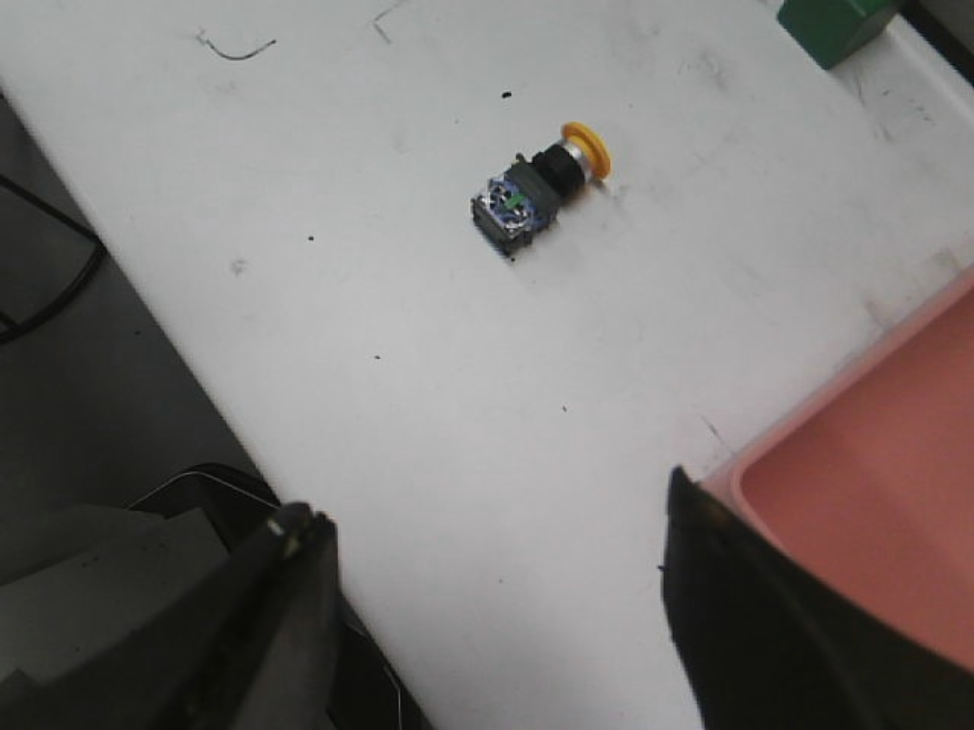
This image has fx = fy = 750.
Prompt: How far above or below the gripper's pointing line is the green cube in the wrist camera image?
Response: Up 9.0 cm.

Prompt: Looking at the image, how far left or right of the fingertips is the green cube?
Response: Right 19.9 cm.

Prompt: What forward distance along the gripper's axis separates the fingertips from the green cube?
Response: About 38.6 cm.

